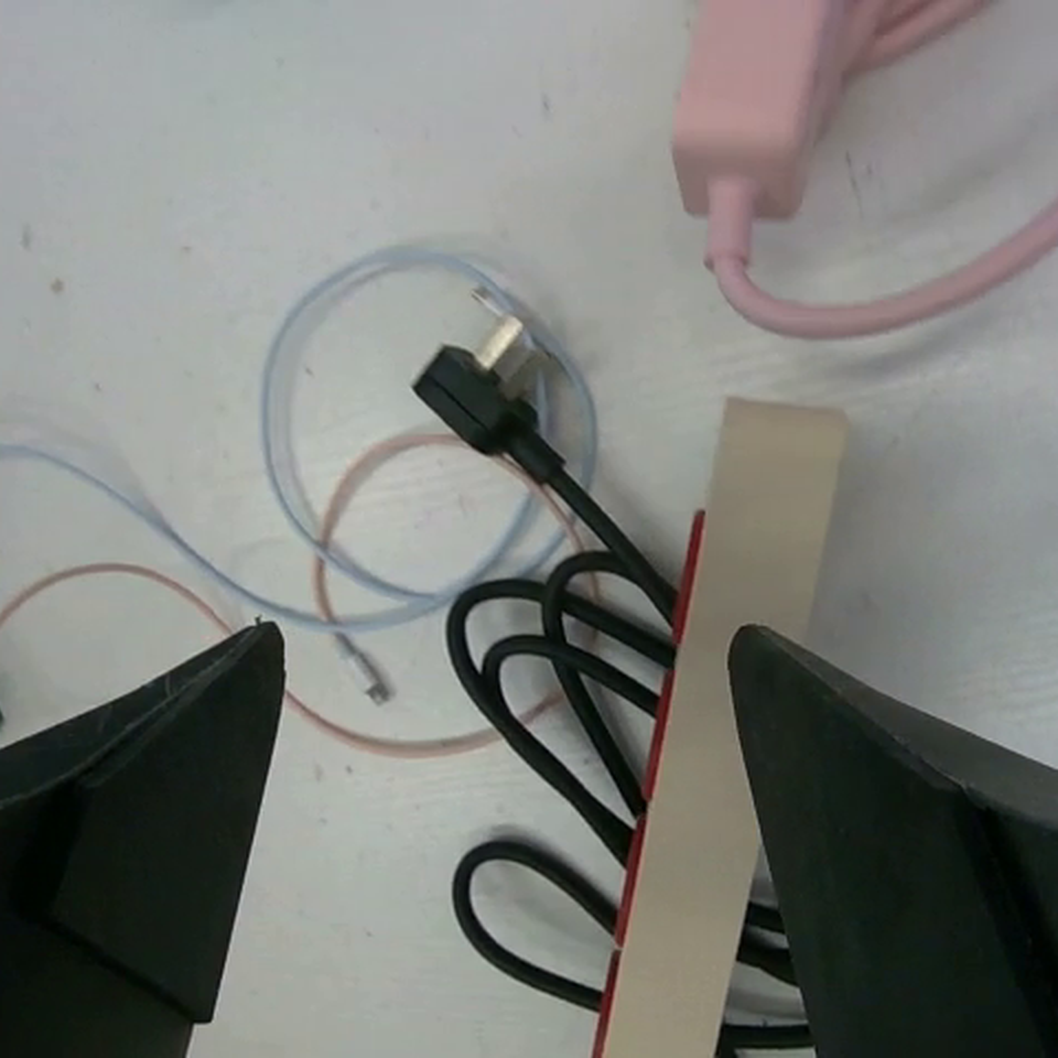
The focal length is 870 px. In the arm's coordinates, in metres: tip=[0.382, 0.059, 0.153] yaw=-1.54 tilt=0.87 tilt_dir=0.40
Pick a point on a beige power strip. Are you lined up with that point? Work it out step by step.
Beige power strip: pixel (776, 457)
Where the gripper would land if lowered vertically: (685, 566)
Offset right in the image ≈ 0.035 m
Offset up in the image ≈ 0.033 m
Image right, in the arm's axes = (cos(yaw), sin(yaw)) = (cos(-1.54), sin(-1.54)) = (0.031, -1.000)
Image up, in the arm's axes = (-sin(yaw), cos(yaw)) = (1.000, 0.031)
Move = offset right × image right + offset up × image up = 0.035 × (0.031, -1.000) + 0.033 × (1.000, 0.031) = (0.034, -0.034) m
New position = tip + move = (0.382, 0.059) + (0.034, -0.034) = (0.416, 0.025) m
Distance to move = √(0.034² + (-0.034)²) = 0.048 m
Lined up (within 0.02 m)? 0.048 ≥ 0.02, so no
